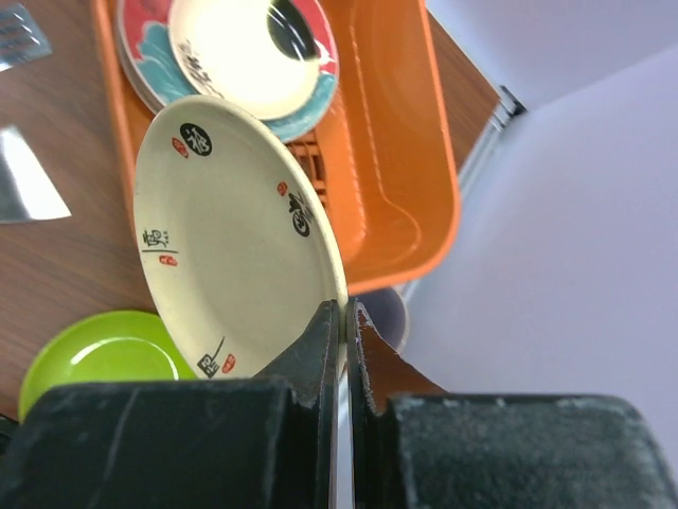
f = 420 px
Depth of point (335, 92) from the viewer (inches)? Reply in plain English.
Depth: 20in.
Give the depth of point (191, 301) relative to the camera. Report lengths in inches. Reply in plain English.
Looks like 9in.
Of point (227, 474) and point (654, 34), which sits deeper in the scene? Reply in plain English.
Point (654, 34) lies farther out.
